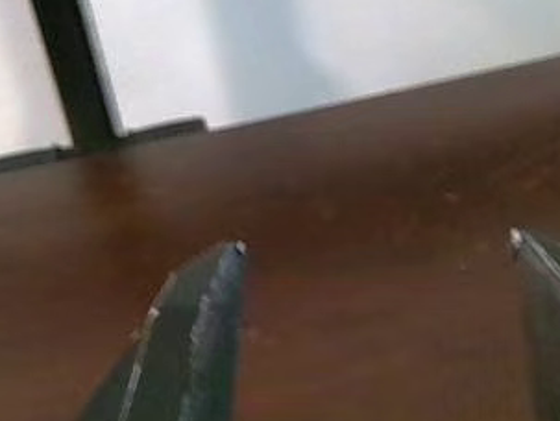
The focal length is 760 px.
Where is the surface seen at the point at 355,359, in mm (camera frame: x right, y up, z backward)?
(32, -63, -323)

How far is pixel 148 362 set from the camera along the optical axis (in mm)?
82

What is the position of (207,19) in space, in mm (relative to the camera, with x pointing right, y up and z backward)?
(-88, 235, -915)

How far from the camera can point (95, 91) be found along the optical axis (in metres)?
0.75

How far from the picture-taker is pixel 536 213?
402 millimetres

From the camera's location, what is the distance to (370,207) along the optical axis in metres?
0.44

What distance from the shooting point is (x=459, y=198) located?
1.408 feet

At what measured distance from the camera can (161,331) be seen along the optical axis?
0.09 metres

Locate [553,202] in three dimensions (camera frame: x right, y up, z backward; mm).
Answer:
(151, 5, -409)

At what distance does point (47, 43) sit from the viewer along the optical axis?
0.71m

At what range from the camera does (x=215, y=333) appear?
90 millimetres

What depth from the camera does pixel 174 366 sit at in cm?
8.1
